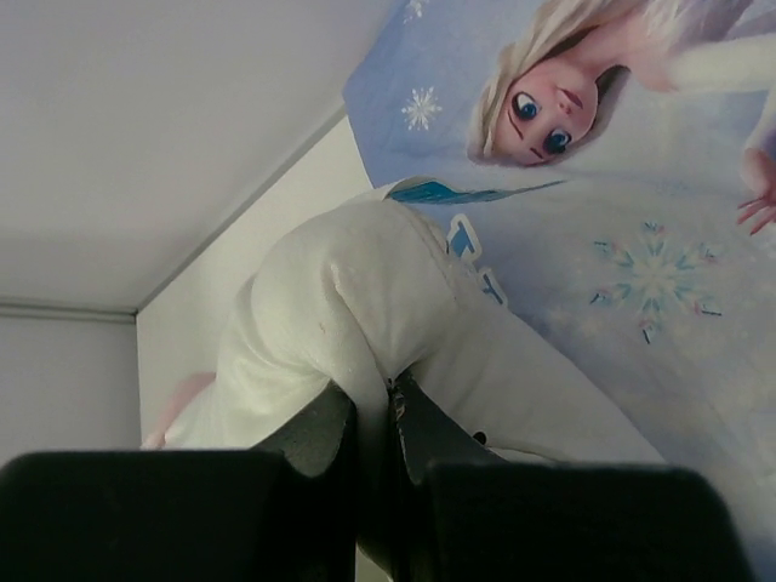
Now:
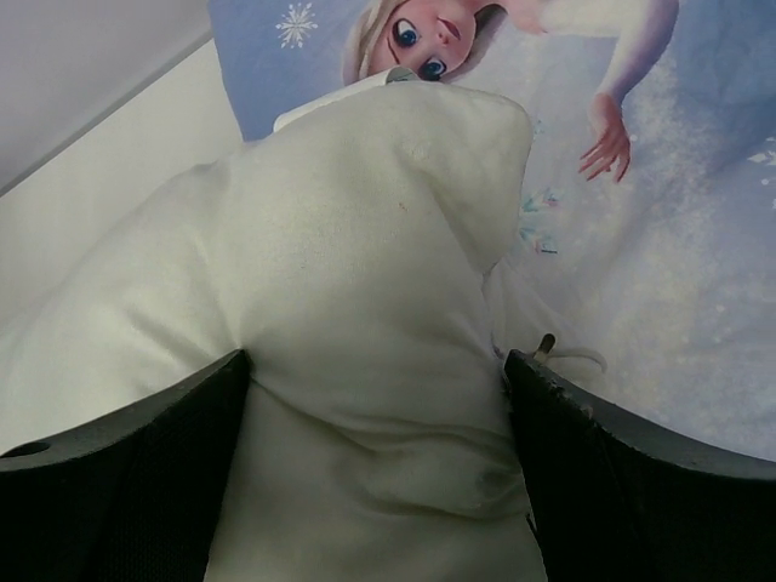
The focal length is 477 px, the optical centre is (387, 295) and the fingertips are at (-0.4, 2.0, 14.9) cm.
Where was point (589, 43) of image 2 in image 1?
[734, 98]
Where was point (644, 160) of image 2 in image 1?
out of view
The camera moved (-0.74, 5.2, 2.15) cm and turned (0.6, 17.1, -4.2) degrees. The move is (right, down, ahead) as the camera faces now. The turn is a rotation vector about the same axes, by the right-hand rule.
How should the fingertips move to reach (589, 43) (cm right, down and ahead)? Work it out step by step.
In image 1: (734, 98)
Lens distortion: small
Without the rotation = (734, 98) rotated by (-0.6, -17.1, 4.2) degrees = (560, 150)
Disparity in y = 150 - 43 = 107 px
Pixels from centre = 150 - 295 = -145 px
Depth = (focal length * move down - pixels from centre * move ahead) / disparity = (477 * 5.2 - (-145) * 2.15) / 107 = (2480.4 - (-311.75)) / 107 = 2792.15 / 107 = 26.1 cm
Right of the camera ≈ 11.2 cm
Down from the camera ≈ -14.0 cm
From the fingertips = (right, down, depth) - fingertips = (11.2, -14.0, 26.1) - (-0.4, 2.0, 14.9) = (11.6, -16.0, 11.2) cm
Between the fingers? no
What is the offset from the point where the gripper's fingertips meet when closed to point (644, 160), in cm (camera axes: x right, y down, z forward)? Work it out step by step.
In image 1: out of view, so can't triangulate
Depth ≈ 22.5 cm
Right of the camera ≈ 12.3 cm
Down from the camera ≈ -6.4 cm
From the fingertips = (right, down, depth) - fingertips = (12.3, -6.4, 22.5) - (-0.4, 2.0, 14.9) = (12.7, -8.4, 7.6) cm
Between the fingers? no
